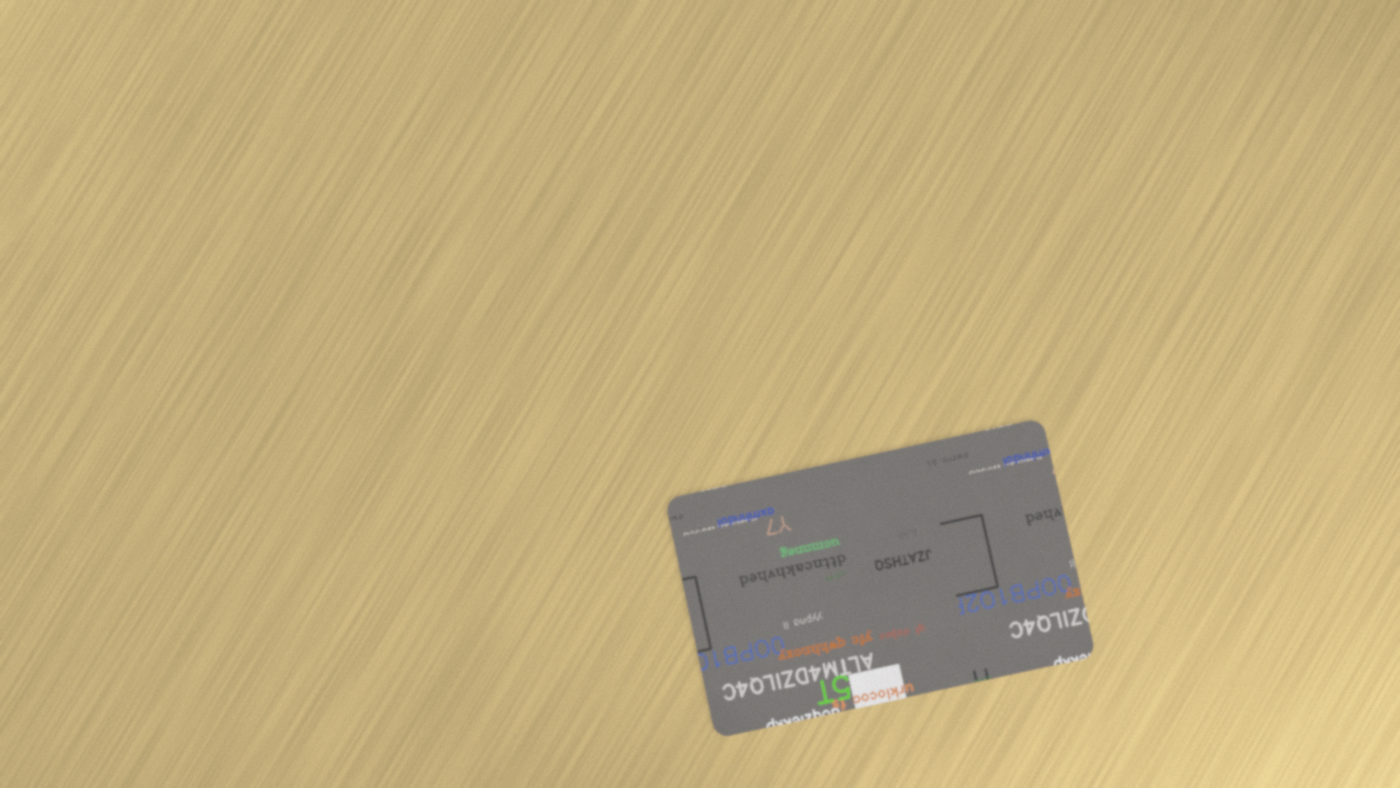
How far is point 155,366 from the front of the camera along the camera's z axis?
0.505m

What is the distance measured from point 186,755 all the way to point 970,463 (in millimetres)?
185

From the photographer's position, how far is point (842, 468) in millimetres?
502

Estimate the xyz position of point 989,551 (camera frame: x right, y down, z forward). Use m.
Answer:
(0.064, 0.035, 0.501)

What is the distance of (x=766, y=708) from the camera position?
1.634 feet

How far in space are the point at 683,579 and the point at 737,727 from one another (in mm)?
35

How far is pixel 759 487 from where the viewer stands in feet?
1.646

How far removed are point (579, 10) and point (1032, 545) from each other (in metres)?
0.157

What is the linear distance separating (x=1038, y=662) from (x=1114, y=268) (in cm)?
9.0

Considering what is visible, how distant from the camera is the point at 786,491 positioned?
0.502 m

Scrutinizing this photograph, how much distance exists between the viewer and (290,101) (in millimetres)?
509

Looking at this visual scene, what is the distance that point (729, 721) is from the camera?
1.633 ft

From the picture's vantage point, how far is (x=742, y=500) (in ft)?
1.645

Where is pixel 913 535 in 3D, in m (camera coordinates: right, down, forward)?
(0.047, 0.031, 0.501)

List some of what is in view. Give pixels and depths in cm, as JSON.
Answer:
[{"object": "card", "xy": [879, 578], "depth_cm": 50.0}]
